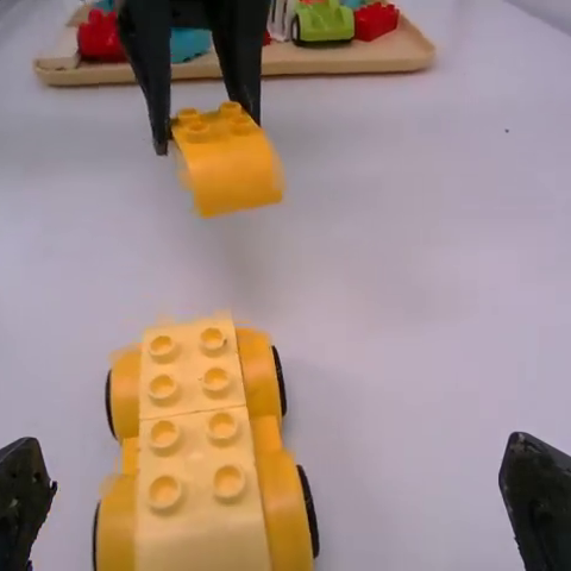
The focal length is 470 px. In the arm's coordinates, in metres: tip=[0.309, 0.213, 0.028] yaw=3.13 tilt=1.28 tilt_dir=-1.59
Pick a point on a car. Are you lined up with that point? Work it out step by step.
Car: at (202, 452)
Spot straight below the gripper: (275, 528)
Gap right in the image ≈ -0.019 m
Gap up in the image ≈ 0.019 m
Image right, in the arm's axes = (cos(yaw), sin(yaw)) = (cos(3.13), sin(3.13)) = (-1.000, 0.012)
Image up, in the arm's axes = (-sin(yaw), cos(yaw)) = (-0.012, -1.000)
Move = gap right · image right + gap up · image up = -0.019 · (-1.000, 0.012) + 0.019 · (-0.012, -1.000) = (0.019, -0.019) m
Goal = tip + move = (0.309, 0.213) + (0.019, -0.019) = (0.328, 0.194) m
Distance to move = √(0.019² + (-0.019)²) = 0.027 m
Lined up (within 0.02 m)? 0.027 ≥ 0.02, so no
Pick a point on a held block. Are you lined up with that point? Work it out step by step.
Held block: at (228, 167)
Spot straight below the gripper: (275, 528)
Gap right in the image ≈ -0.015 m
Gap up in the image ≈ 0.106 m
Image right, in the arm's axes = (cos(yaw), sin(yaw)) = (cos(3.13), sin(3.13)) = (-1.000, 0.012)
Image up, in the arm's axes = (-sin(yaw), cos(yaw)) = (-0.012, -1.000)
Move = gap right · image right + gap up · image up = -0.015 · (-1.000, 0.012) + 0.106 · (-0.012, -1.000) = (0.014, -0.106) m
Goal = tip + move = (0.309, 0.213) + (0.014, -0.106) = (0.323, 0.107) m
Distance to move = √(0.014² + (-0.106)²) = 0.107 m
Lined up (within 0.02 m)? 0.107 ≥ 0.02, so no
